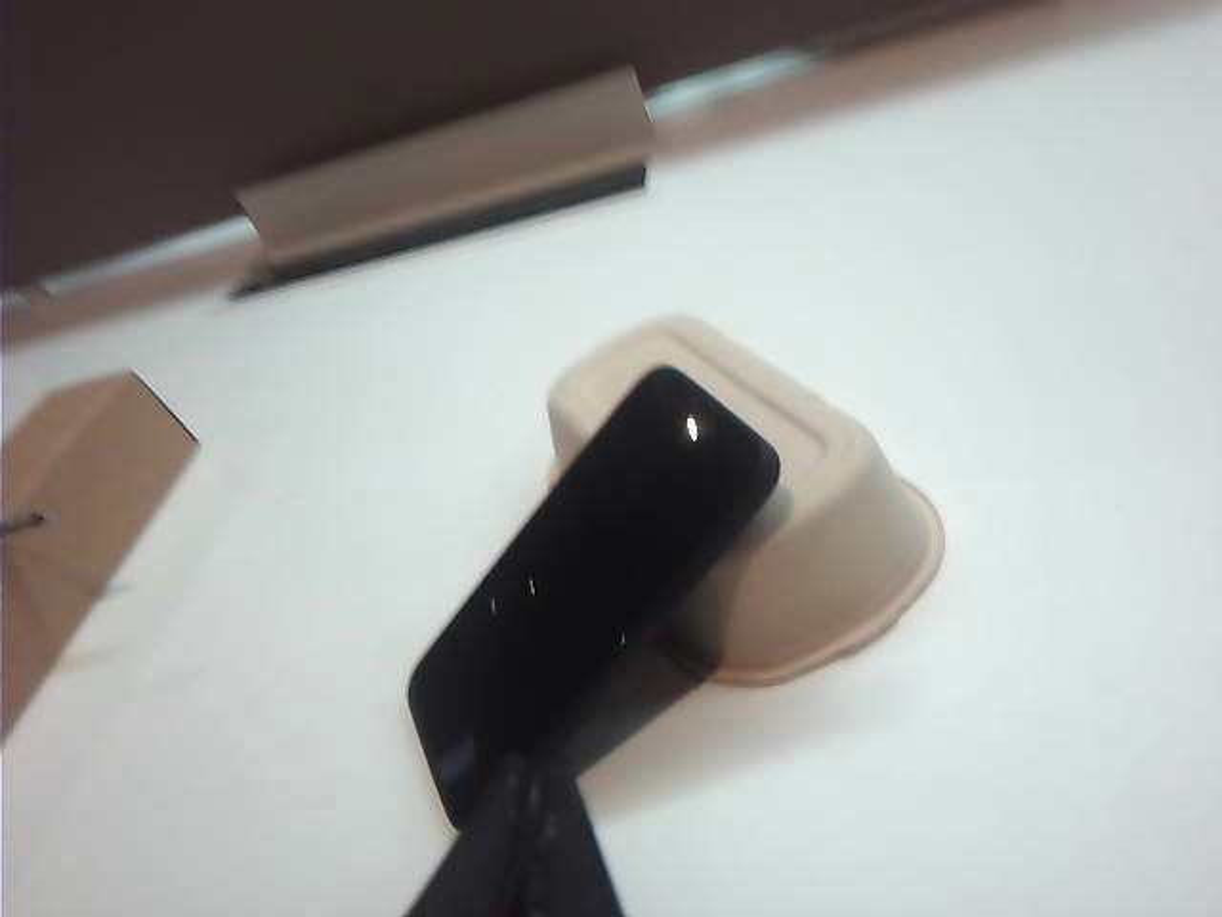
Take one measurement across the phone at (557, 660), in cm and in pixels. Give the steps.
True span ≈ 16.1 cm
Endpoints: (445, 807), (742, 421)
Apparent span = √((742 − 445)² + (807 − 421)²) = 487 px
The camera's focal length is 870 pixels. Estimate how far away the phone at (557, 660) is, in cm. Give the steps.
Distance = focal length × true span ÷ apparent span = 870 × 16.1 ÷ 487 = 28.8 cm
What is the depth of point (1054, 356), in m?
0.363
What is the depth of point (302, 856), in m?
0.305
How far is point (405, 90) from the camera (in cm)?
70.1
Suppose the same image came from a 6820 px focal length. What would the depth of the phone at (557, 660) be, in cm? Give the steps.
Distance = focal length × true span ÷ apparent span = 6820 × 16.1 ÷ 487 = 225.5 cm
